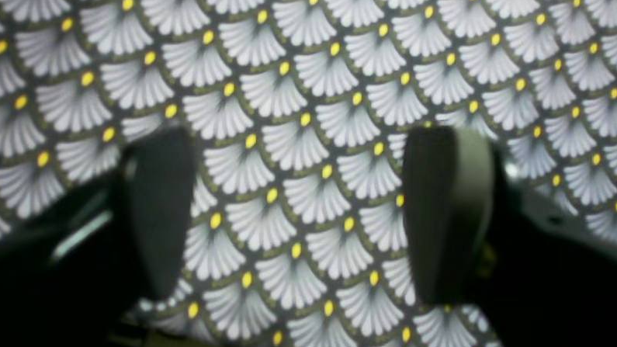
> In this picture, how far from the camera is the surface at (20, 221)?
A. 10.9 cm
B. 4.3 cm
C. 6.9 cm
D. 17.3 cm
D. 17.3 cm
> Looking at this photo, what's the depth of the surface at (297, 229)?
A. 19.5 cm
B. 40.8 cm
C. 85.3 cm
A. 19.5 cm
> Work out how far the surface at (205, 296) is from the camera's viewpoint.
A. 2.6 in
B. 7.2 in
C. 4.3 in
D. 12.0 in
B. 7.2 in
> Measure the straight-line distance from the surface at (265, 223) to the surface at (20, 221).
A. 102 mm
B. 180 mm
A. 102 mm
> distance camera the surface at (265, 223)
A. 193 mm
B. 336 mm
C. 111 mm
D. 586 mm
A. 193 mm
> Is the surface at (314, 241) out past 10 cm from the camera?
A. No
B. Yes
B. Yes
